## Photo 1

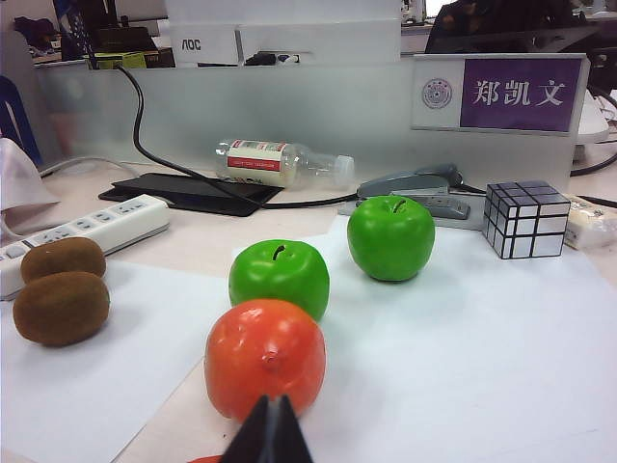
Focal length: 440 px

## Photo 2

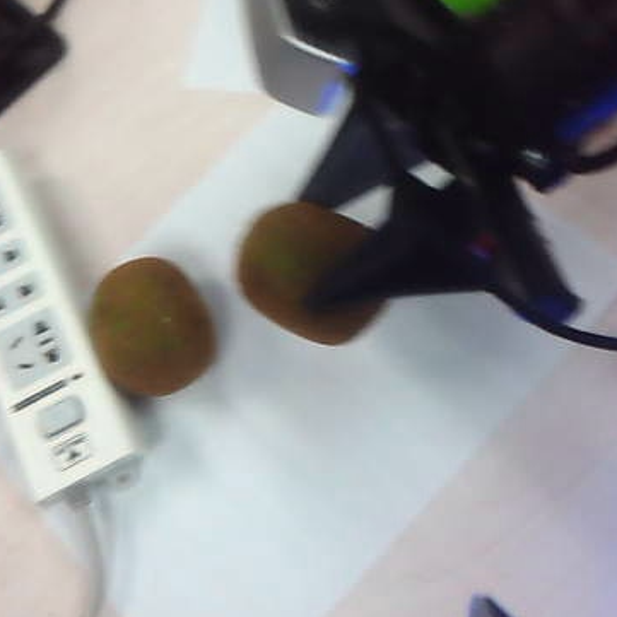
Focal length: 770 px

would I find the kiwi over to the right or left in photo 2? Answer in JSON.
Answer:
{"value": "left"}
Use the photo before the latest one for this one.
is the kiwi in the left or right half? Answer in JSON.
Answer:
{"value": "left"}
